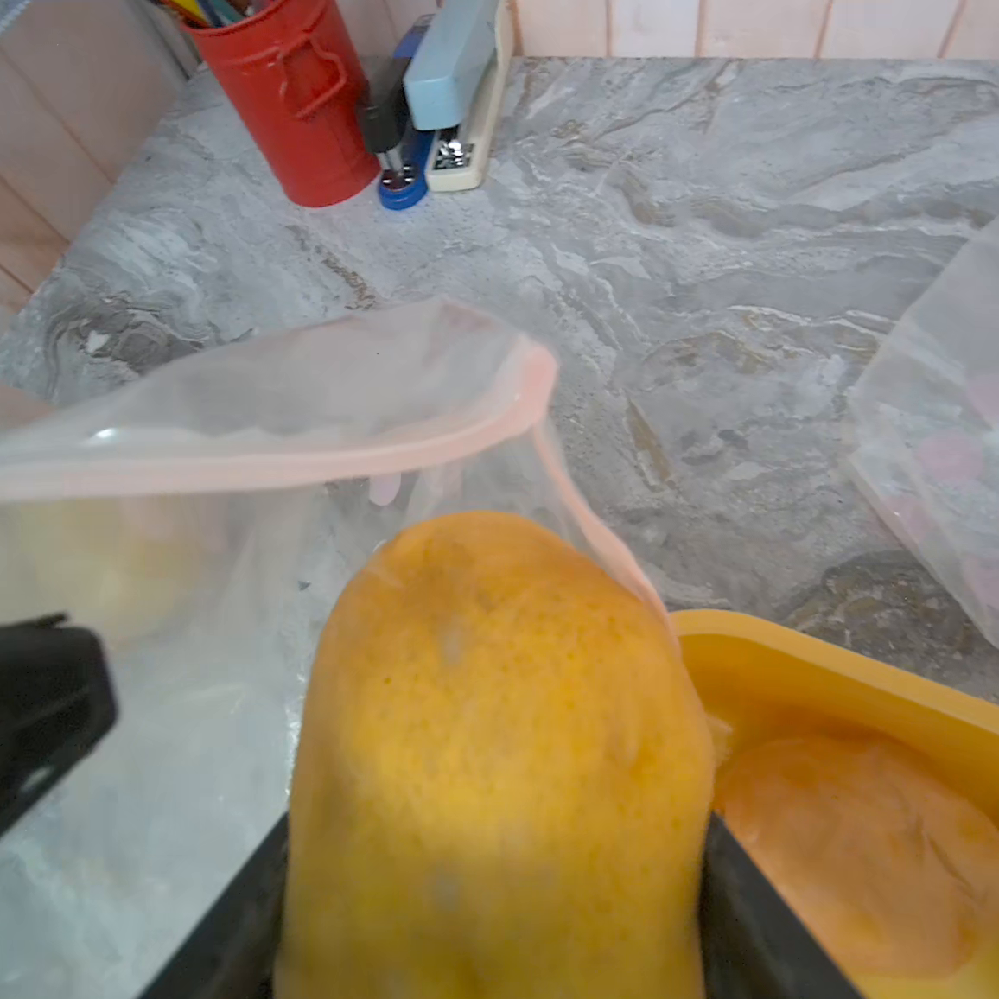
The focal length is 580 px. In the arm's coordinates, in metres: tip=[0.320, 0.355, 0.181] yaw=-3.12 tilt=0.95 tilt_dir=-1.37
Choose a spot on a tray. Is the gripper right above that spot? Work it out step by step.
Tray: at (961, 727)
Spot straight below the gripper: (502, 842)
Offset right in the image ≈ 0.112 m
Offset up in the image ≈ 0.027 m
Image right, in the arm's axes = (cos(yaw), sin(yaw)) = (cos(-3.12), sin(-3.12)) = (-1.000, -0.022)
Image up, in the arm's axes = (-sin(yaw), cos(yaw)) = (0.022, -1.000)
Move = offset right × image right + offset up × image up = 0.112 × (-1.000, -0.022) + 0.027 × (0.022, -1.000) = (-0.111, -0.029) m
Target = tip + move = (0.320, 0.355) + (-0.111, -0.029) = (0.209, 0.326) m
Length of the move = √((-0.111)² + (-0.029)²) = 0.115 m
Lined up (within 0.02 m)? 0.115 ≥ 0.02, so no
